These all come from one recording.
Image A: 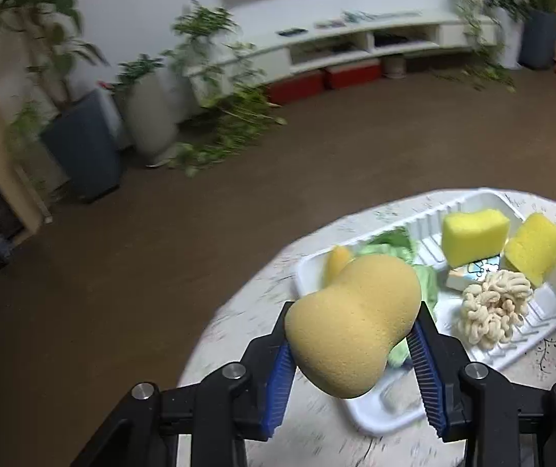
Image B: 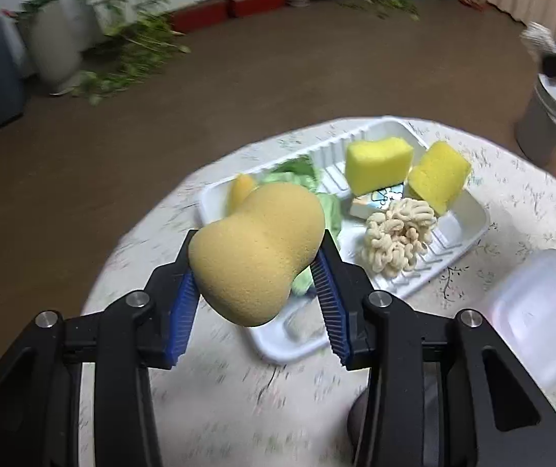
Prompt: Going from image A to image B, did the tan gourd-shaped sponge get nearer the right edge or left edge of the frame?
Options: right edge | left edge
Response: left edge

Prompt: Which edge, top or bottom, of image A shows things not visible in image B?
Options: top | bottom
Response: top

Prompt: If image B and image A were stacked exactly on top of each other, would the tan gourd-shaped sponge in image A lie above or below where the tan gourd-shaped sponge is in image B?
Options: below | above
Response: below

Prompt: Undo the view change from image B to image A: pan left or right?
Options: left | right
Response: right

